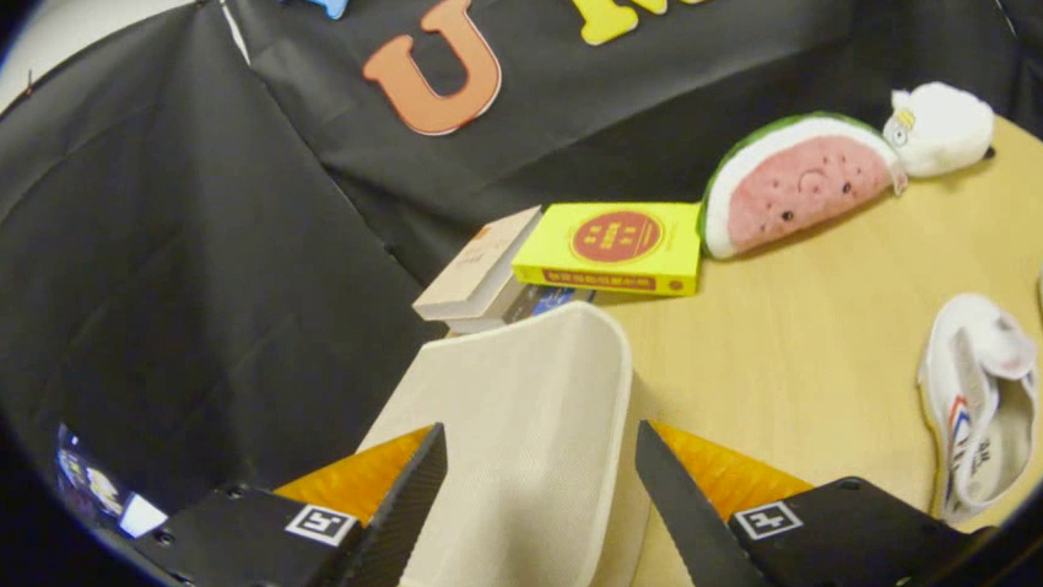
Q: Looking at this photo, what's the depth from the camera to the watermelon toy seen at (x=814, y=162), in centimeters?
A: It's about 40.1 centimeters away.
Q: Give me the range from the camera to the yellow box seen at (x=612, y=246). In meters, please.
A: I'd estimate 0.549 meters.
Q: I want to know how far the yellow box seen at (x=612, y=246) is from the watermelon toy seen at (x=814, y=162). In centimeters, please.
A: Around 30.7 centimeters.
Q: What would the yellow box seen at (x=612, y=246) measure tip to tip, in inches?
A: My estimate is 10.4 inches.
